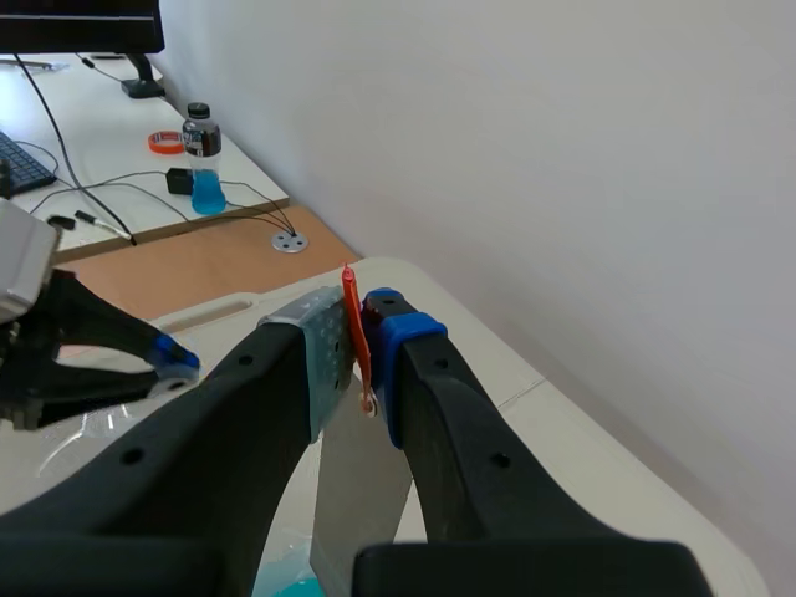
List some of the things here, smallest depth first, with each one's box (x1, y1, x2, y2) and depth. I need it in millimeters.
- plastic bottle: [183, 103, 226, 215]; 917 mm
- black keyboard: [0, 132, 56, 197]; 1005 mm
- black power adapter: [167, 168, 194, 195]; 1044 mm

